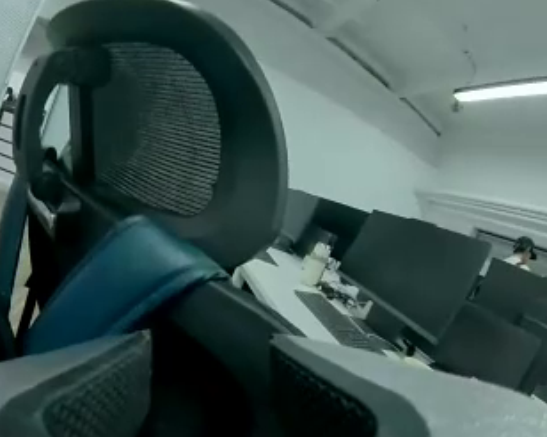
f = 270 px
Operator: Which object lies further away from the lens, the spot at <157, 295> or the spot at <311, 158>?
Robot: spot at <311, 158>
Operator: The spot at <416, 68> vs the spot at <137, 141>: is the first one farther from the camera?
Robot: yes
Operator: What is the direct line distance between the spot at <137, 141> and the spot at <157, 295>? Report lengths in feet.
Robot: 0.4
Operator: Range to the spot at <341, 45>? Report lengths in feet.
Robot: 10.1
Operator: Depth reading at the spot at <87, 158>? Report lengths in feet.
Robot: 0.6
Operator: Find the real distance, not the image one, between the spot at <311, 158> and the spot at <434, 125>. Report lengths in feet.
Robot: 7.3
Operator: Based on this photo, what's the distance between the spot at <416, 68> and the spot at <87, 158>? Report lengths in feet.
Robot: 12.8
Operator: Compute the depth of the spot at <434, 125> in camera coordinates. Report lengths in feet.
Robot: 12.5
